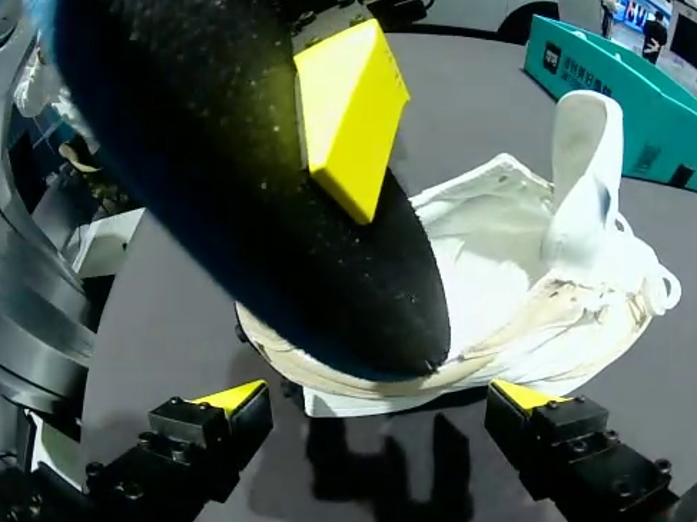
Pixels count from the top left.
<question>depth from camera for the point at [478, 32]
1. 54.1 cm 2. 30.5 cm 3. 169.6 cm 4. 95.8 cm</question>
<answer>3.</answer>
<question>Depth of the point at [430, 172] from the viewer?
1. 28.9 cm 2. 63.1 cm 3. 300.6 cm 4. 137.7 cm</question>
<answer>1.</answer>
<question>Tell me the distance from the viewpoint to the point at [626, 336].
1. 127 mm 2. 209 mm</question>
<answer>1.</answer>
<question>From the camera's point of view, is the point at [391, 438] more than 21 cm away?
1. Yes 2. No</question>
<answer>2.</answer>
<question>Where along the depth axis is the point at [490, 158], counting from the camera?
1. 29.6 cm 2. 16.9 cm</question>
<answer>1.</answer>
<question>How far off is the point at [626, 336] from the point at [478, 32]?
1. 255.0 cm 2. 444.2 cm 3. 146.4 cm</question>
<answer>1.</answer>
